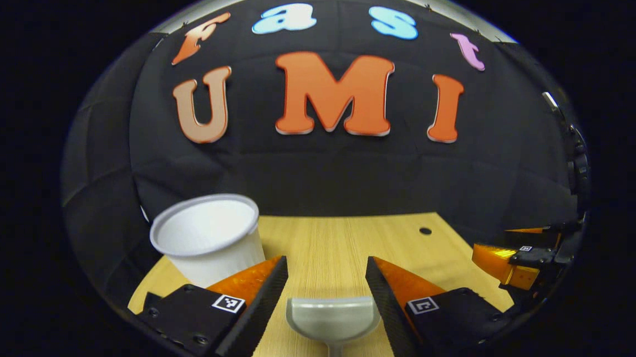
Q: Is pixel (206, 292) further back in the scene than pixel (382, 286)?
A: No.
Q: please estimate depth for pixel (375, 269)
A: Close to 0.11 m.
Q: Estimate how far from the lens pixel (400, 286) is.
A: 0.07 m or so.
